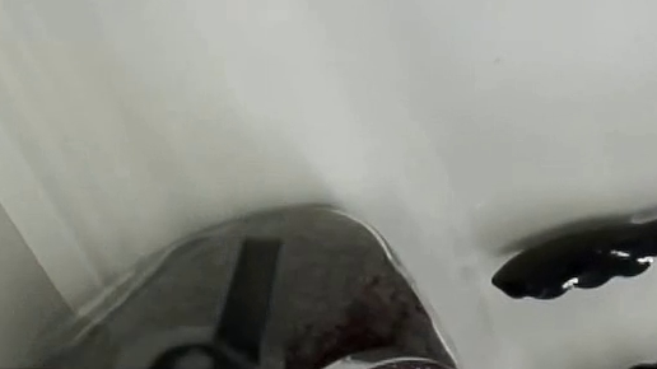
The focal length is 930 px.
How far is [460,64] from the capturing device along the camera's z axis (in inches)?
16.66

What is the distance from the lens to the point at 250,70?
437mm

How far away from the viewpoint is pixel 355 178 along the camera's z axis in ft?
1.512

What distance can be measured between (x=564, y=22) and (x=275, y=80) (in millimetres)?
134

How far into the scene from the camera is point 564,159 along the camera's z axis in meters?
0.442

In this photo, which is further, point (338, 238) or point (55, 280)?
point (55, 280)

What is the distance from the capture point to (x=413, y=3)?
16.17 inches

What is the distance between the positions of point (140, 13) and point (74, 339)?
0.152 m

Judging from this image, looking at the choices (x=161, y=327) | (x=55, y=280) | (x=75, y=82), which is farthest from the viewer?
(x=55, y=280)

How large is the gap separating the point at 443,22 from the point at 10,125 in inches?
8.54

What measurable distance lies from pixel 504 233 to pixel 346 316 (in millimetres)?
122

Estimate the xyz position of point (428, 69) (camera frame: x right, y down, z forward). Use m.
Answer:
(0.046, -0.053, 0.426)

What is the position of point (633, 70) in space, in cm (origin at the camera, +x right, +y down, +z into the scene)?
(13.7, -5.1, 41.6)

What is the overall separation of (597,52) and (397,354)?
16.3 cm

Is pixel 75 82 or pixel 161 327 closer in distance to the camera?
pixel 161 327

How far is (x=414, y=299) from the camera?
0.410m

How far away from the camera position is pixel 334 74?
433mm

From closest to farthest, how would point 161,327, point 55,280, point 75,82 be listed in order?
point 161,327, point 75,82, point 55,280

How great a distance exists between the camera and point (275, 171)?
1.519ft

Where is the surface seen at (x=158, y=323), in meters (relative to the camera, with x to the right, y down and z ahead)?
(-0.072, 0.060, 0.402)

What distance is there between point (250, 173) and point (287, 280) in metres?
0.084

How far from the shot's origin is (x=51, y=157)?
470mm
